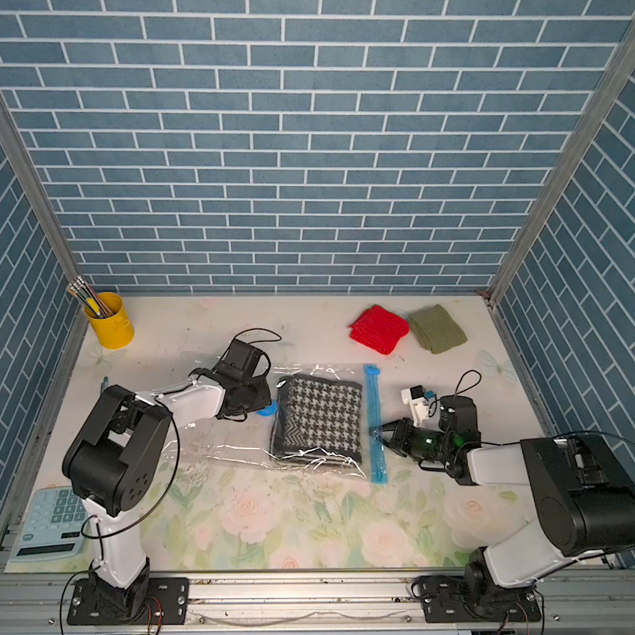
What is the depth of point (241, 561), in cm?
79.6
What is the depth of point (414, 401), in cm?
88.9
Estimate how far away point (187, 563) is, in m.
0.795
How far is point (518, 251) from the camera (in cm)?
113.3
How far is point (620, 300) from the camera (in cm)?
82.8
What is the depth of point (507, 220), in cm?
108.6
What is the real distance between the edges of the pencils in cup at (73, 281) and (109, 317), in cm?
11.6
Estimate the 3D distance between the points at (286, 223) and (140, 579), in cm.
81.4
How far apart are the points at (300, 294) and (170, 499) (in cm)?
67.0
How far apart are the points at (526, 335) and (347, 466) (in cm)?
63.9
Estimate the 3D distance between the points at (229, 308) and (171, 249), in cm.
22.3
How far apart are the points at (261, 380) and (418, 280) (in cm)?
62.0
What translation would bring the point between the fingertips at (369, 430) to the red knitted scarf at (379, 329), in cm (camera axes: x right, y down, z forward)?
6.5, -21.9, 17.0
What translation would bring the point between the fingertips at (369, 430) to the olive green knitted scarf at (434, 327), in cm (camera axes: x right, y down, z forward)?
20.4, -22.5, 17.0
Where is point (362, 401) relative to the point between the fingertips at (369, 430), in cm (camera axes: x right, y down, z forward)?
-0.5, -5.4, 4.8
